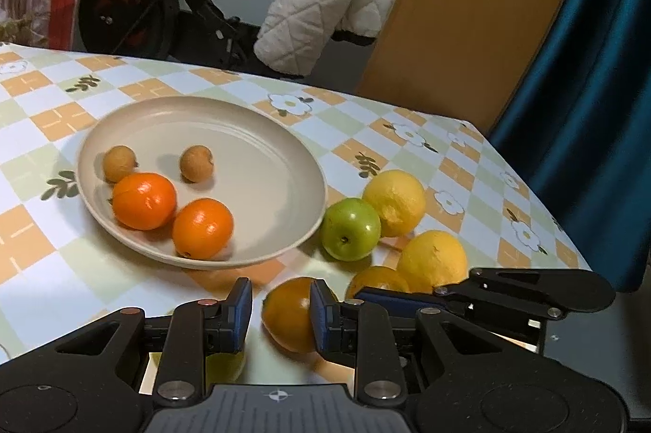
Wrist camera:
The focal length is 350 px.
Compared with the lemon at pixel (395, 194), the beige plate at pixel (270, 182) sits to the left in the photo.
With the camera unmoved, the horizontal direction the dark orange at pixel (145, 198) must move in to be centred is right.
In this photo, the way the yellow-green fruit at pixel (379, 277) must go, left or right, to reach the dark orange at pixel (145, 198) is left.
Going from the yellow-green fruit at pixel (379, 277) to the green apple at pixel (351, 228) in camera left/right, up/down and forward/back terms: 1.3 centimeters left, 2.9 centimeters up and 2.9 centimeters forward.
The way the yellow-green fruit at pixel (379, 277) must go, vertically in the frame, to land at the lemon is up.
